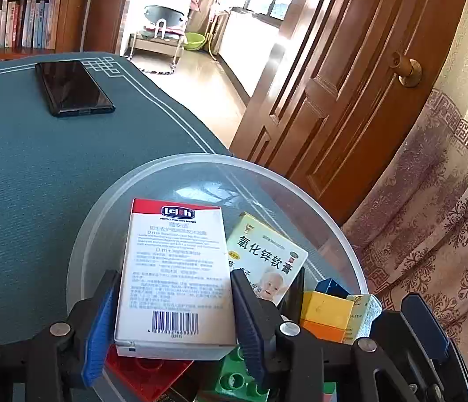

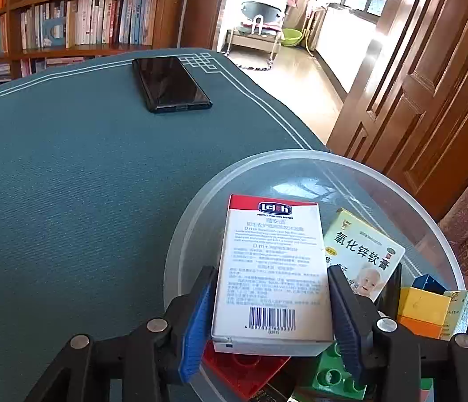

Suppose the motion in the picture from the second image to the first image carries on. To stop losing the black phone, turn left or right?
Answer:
left
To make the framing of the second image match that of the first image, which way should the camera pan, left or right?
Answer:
right
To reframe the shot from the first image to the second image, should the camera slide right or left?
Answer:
left
